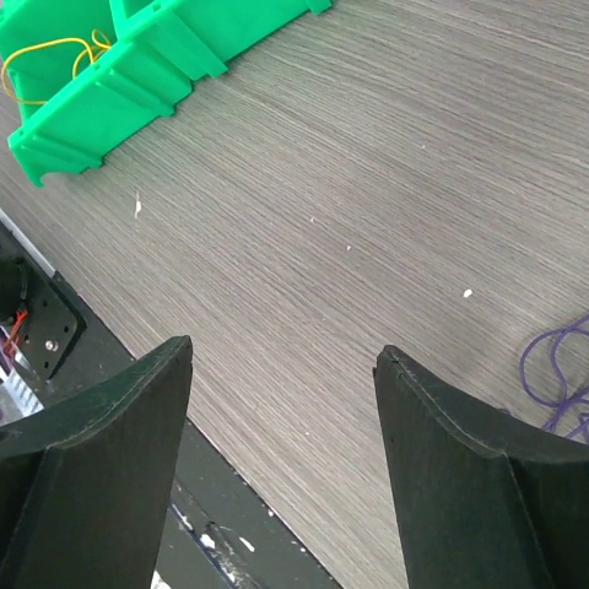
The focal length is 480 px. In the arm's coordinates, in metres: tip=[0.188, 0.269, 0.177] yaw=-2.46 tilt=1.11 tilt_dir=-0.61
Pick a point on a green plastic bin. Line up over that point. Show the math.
Green plastic bin: at (169, 43)
Where the gripper would land: (414, 363)
Gap right in the image ≈ -0.143 m
Gap up in the image ≈ 0.219 m
Image right, in the arm's axes = (cos(yaw), sin(yaw)) = (cos(-2.46), sin(-2.46)) = (-0.777, -0.630)
Image up, in the arm's axes = (-sin(yaw), cos(yaw)) = (0.630, -0.777)
Move = gap right × image right + gap up × image up = -0.143 × (-0.777, -0.630) + 0.219 × (0.630, -0.777) = (0.249, -0.080) m
Goal = tip + move = (0.188, 0.269) + (0.249, -0.080) = (0.437, 0.189) m
Length of the move = √(0.249² + (-0.080)²) = 0.262 m
Lined up to begin with (within 0.02 m)? 0.262 ≥ 0.02, so no
